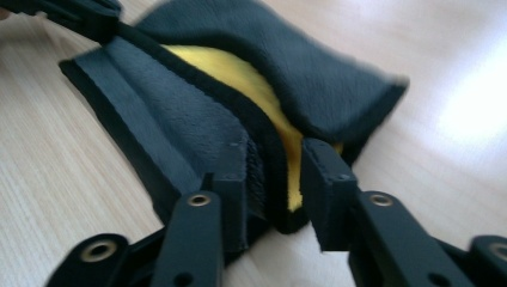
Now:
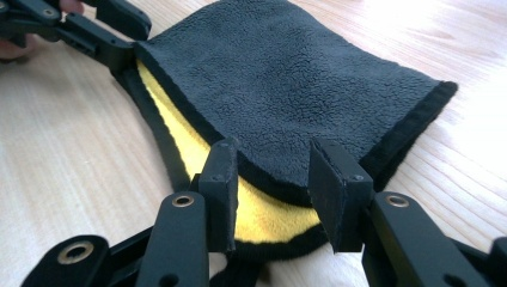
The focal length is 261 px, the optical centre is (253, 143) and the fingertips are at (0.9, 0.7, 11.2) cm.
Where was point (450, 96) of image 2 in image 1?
[402, 92]
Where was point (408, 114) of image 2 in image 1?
[362, 110]
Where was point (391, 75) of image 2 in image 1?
[346, 70]
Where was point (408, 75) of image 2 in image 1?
[362, 71]
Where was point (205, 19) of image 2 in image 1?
[161, 14]
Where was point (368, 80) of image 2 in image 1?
[324, 76]
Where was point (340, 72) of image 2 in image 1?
[296, 68]
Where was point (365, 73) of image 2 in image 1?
[321, 68]
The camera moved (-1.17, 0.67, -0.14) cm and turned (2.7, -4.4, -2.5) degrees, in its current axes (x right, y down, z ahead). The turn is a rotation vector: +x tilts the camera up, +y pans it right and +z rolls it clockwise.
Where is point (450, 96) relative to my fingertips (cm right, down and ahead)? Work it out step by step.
Same point in image 1: (402, 92)
Lens distortion: small
Without the rotation = (402, 92) rotated by (-2.7, 4.4, 2.5) degrees = (430, 110)
Shift in x = 430 - 450 = -20 px
Pixels from centre = 430 - 253 = 177 px
Depth = (focal length × move right - pixels from centre × move ahead) / shift = (261 × (-1.17) - 177 × (-0.14)) / (-20) = (-305.37 - (-24.78)) / (-20) = -280.59 / (-20) = 14.0 cm
Right of the camera ≈ 10.7 cm
Down from the camera ≈ -2.6 cm
From the fingertips = (right, down, depth) - fingertips = (10.7, -2.6, 14.0) - (0.9, 0.7, 11.2) = (9.8, -3.3, 2.8) cm
If I closed now, would that point be between the fingertips? no
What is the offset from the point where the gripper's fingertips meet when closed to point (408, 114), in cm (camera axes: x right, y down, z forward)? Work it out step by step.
Same point in image 1: (362, 110)
Lens distortion: small
Without the rotation = (362, 110) rotated by (-2.7, 4.4, 2.5) degrees = (387, 127)
Shift in x = 387 - 408 = -21 px
Pixels from centre = 387 - 253 = 134 px
Depth = (focal length × move right - pixels from centre × move ahead) / shift = (261 × (-1.17) - 134 × (-0.14)) / (-21) = (-305.37 - (-18.76)) / (-21) = -286.61 / (-21) = 13.6 cm
Right of the camera = (x - centre x) × depth / focal length = (408 - 253) × 13.6 / 261 = 8.1 cm
Down from the camera = (y - centre y) × depth / focal length = (114 - 143) × 13.6 / 261 = -1.5 cm
From the fingertips = (right, down, depth) - fingertips = (8.1, -1.5, 13.6) - (0.9, 0.7, 11.2) = (7.2, -2.2, 2.4) cm
If I closed now, would that point be between the fingertips? no
